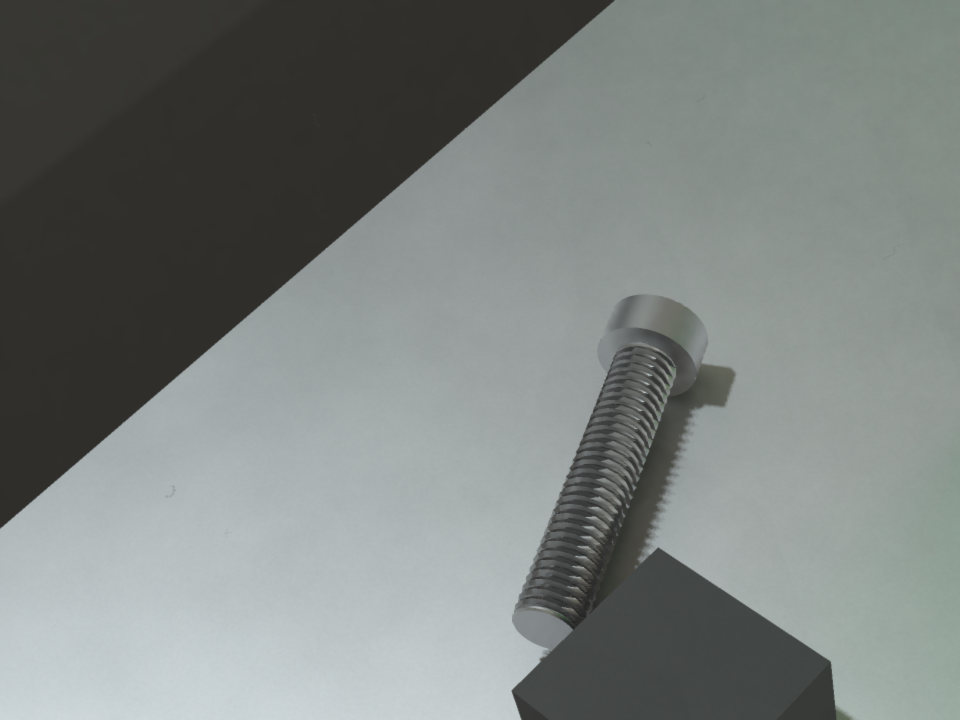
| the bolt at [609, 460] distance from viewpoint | 15.8 inches |
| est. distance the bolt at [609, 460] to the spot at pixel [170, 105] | 16.8 inches |
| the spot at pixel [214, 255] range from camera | 32.7 inches |
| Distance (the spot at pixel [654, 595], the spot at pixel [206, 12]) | 18.5 inches |
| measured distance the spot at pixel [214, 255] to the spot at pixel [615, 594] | 19.4 inches |
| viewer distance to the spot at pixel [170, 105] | 30.5 inches |
